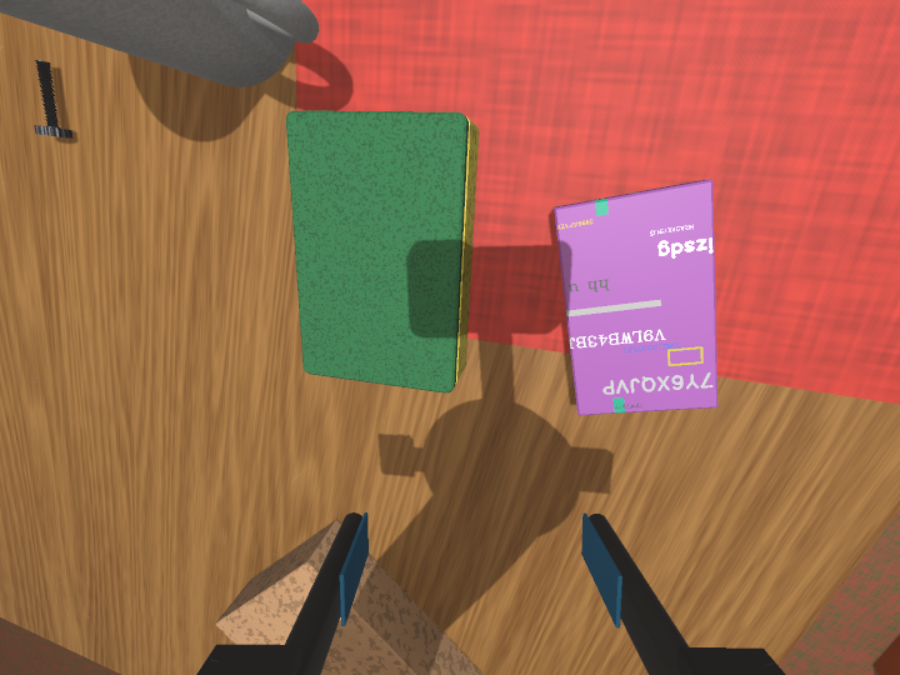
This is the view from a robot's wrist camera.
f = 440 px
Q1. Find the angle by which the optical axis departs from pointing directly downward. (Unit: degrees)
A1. 22

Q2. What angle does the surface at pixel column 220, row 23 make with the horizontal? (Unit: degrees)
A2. 90

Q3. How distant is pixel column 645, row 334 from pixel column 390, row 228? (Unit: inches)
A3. 4

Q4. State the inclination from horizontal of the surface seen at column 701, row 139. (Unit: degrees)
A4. 0

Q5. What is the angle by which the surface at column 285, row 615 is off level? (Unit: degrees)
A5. 0

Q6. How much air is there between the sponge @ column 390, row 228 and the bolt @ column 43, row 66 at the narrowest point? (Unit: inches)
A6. 5

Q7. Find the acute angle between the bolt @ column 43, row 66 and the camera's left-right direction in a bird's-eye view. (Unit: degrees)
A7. 82

